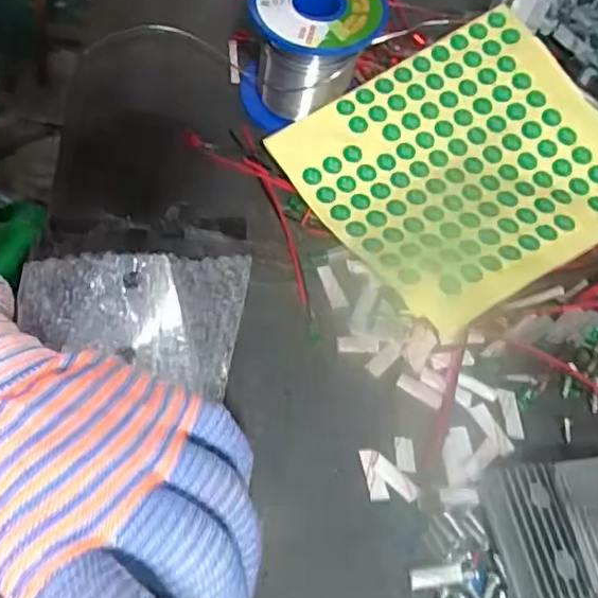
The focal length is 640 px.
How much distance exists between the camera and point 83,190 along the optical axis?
30.5 centimetres

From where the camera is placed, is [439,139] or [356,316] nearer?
[356,316]

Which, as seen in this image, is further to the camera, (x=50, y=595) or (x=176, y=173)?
(x=176, y=173)

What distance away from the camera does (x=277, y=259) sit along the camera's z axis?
0.967 feet

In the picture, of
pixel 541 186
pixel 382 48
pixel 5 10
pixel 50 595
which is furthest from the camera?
pixel 5 10

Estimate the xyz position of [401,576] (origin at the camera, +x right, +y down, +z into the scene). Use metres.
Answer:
(0.036, 0.098, 0.244)

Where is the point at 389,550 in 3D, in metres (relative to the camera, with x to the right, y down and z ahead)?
(0.032, 0.091, 0.248)

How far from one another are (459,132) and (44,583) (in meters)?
0.272

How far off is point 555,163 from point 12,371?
0.881 feet

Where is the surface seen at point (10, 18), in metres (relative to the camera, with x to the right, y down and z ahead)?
(-0.727, -0.707, 1.484)

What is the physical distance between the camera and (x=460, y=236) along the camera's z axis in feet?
0.983

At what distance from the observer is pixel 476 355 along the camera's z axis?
28.7cm

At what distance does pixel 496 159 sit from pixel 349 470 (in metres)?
0.172

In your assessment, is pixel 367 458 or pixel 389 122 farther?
pixel 389 122

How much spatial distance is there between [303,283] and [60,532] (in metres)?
0.157

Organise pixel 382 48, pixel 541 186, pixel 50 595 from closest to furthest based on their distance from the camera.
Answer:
pixel 50 595 → pixel 541 186 → pixel 382 48

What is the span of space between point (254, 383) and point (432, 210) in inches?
4.70

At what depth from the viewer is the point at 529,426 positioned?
0.280 m

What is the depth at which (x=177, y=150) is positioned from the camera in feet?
1.045

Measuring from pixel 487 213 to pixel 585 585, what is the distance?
15.5 centimetres

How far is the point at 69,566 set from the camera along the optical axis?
0.158m

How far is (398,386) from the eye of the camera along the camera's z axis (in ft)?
0.901

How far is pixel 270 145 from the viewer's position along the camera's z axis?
1.021 feet
